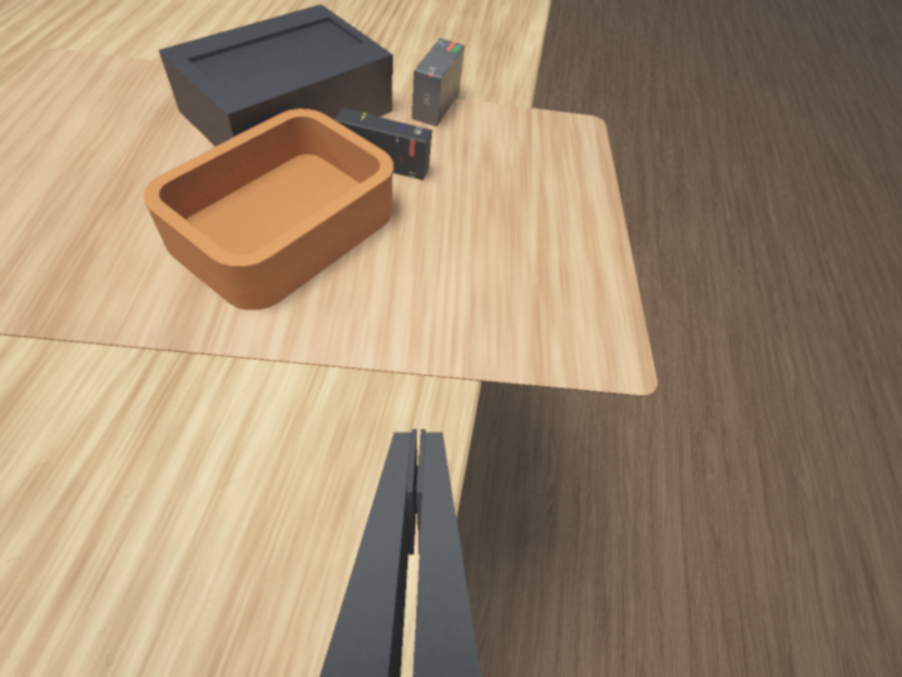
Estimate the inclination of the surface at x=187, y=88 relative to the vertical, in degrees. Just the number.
0
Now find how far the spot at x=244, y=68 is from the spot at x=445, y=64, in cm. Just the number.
14
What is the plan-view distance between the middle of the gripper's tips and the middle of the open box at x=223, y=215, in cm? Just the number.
22
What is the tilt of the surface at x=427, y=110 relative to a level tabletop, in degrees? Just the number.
90
